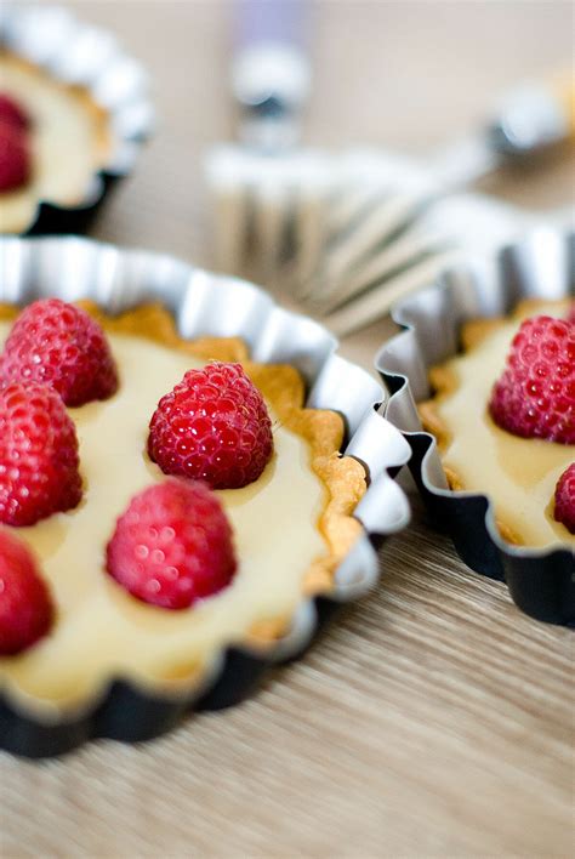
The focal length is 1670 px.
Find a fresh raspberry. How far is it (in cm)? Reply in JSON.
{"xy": [172, 545], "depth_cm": 25.5}
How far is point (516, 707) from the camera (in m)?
0.274
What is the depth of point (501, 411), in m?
0.310
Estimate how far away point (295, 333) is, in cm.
31.8
